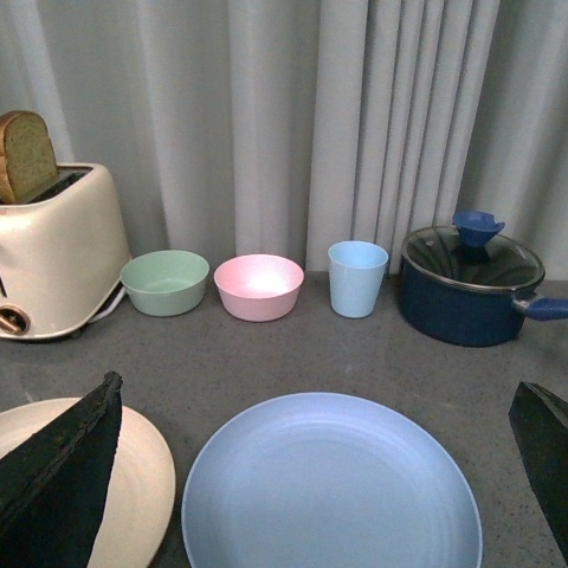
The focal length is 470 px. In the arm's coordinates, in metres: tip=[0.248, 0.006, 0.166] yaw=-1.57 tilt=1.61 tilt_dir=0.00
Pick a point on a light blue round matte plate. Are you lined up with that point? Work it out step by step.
Light blue round matte plate: pixel (331, 484)
Spot straight below the gripper: below the picture
Offset right in the picture ~ 0.033 m
Offset up in the picture ~ 0.197 m
Picture right, in the arm's axes = (cos(yaw), sin(yaw)) = (cos(-1.57), sin(-1.57)) = (0.001, -1.000)
Picture up, in the arm's axes = (-sin(yaw), cos(yaw)) = (1.000, 0.001)
Move = offset right * picture right + offset up * picture up = 0.033 * (0.001, -1.000) + 0.197 * (1.000, 0.001) = (0.197, -0.033) m
Target = tip + move = (0.248, 0.006) + (0.197, -0.033) = (0.445, -0.027) m
Distance to move = sqrt(0.197**2 + (-0.033)**2) = 0.200 m
Lined up (within 0.02 m)? 0.200 >= 0.02, so no
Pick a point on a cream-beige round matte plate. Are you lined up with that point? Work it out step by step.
Cream-beige round matte plate: pixel (146, 481)
Spot straight below the gripper: below the picture
Offset right in the picture ~ -0.121 m
Offset up in the picture ~ 0.190 m
Picture right, in the arm's axes = (cos(yaw), sin(yaw)) = (cos(-1.57), sin(-1.57)) = (0.001, -1.000)
Picture up, in the arm's axes = (-sin(yaw), cos(yaw)) = (1.000, 0.001)
Move = offset right * picture right + offset up * picture up = -0.121 * (0.001, -1.000) + 0.190 * (1.000, 0.001) = (0.190, 0.121) m
Target = tip + move = (0.248, 0.006) + (0.190, 0.121) = (0.438, 0.127) m
Distance to move = sqrt(0.190**2 + 0.121**2) = 0.225 m
Lined up (within 0.02 m)? 0.225 >= 0.02, so no
